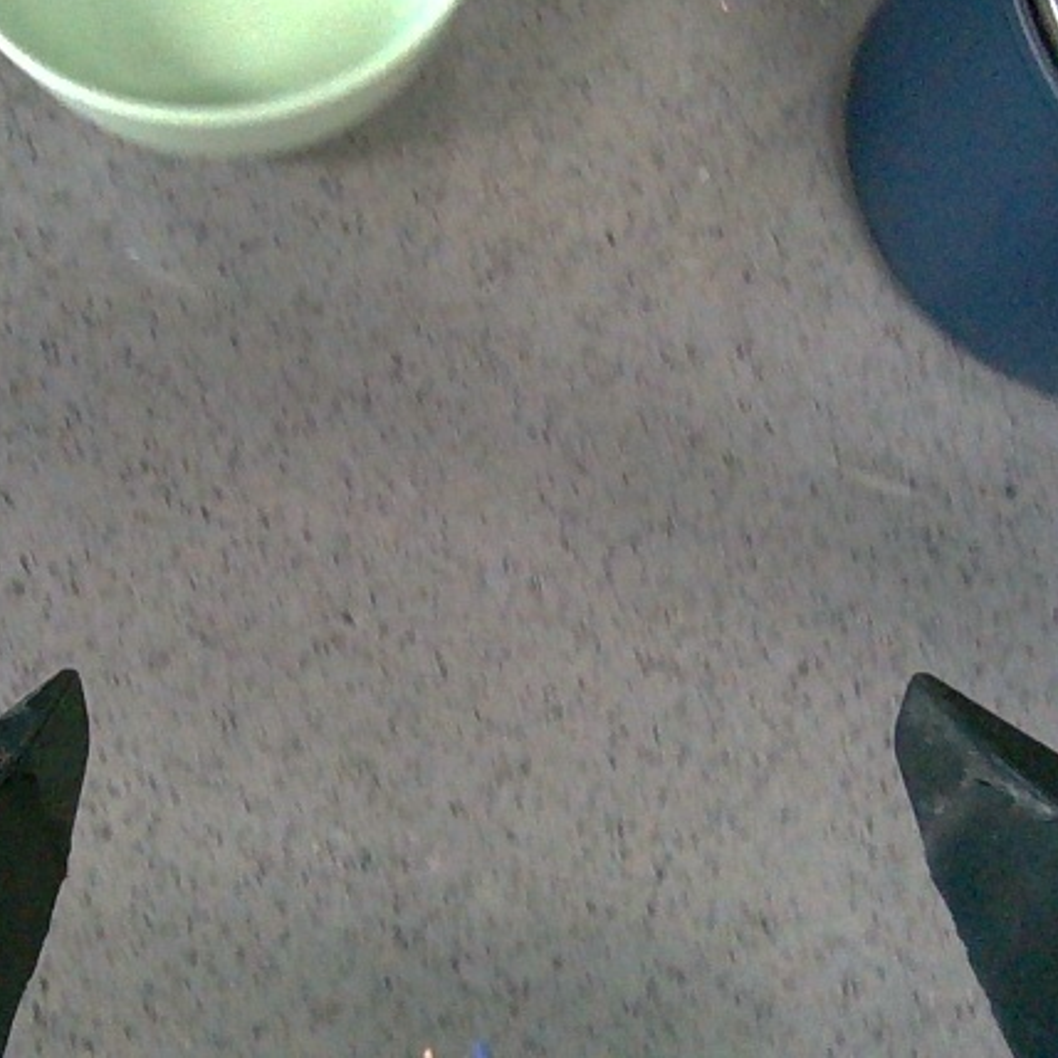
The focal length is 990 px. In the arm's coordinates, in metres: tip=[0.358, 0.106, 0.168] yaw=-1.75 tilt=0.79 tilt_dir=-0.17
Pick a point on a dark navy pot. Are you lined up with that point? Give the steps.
Dark navy pot: at (962, 211)
Where the gripper would land if lowered straight down: (419, 723)
Offset right in the picture ≈ 0.129 m
Offset up in the picture ≈ 0.122 m
Picture right, in the arm's axes = (cos(yaw), sin(yaw)) = (cos(-1.75), sin(-1.75)) = (-0.178, -0.984)
Picture up, in the arm's axes = (-sin(yaw), cos(yaw)) = (0.984, -0.178)
Move = offset right × picture right + offset up × picture up = 0.129 × (-0.178, -0.984) + 0.122 × (0.984, -0.178) = (0.097, -0.149) m
New position = tip + move = (0.358, 0.106) + (0.097, -0.149) = (0.455, -0.043) m
Distance to move = √(0.097² + (-0.149)²) = 0.178 m
Lined up (within 0.02 m)? 0.178 ≥ 0.02, so no
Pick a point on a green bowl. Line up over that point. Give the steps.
Green bowl: at (216, 13)
Where the gripper would land if lowered straight down: (419, 723)
Offset right in the picture ≈ -0.061 m
Offset up in the picture ≈ 0.198 m
Picture right, in the arm's axes = (cos(yaw), sin(yaw)) = (cos(-1.75), sin(-1.75)) = (-0.178, -0.984)
Picture up, in the arm's axes = (-sin(yaw), cos(yaw)) = (0.984, -0.178)
Move = offset right × picture right + offset up × picture up = -0.061 × (-0.178, -0.984) + 0.198 × (0.984, -0.178) = (0.206, 0.025) m
New position = tip + move = (0.358, 0.106) + (0.206, 0.025) = (0.564, 0.131) m
Distance to move = √(0.206² + 0.025²) = 0.208 m
Lined up to begin with (within 0.02 m)? 0.208 ≥ 0.02, so no
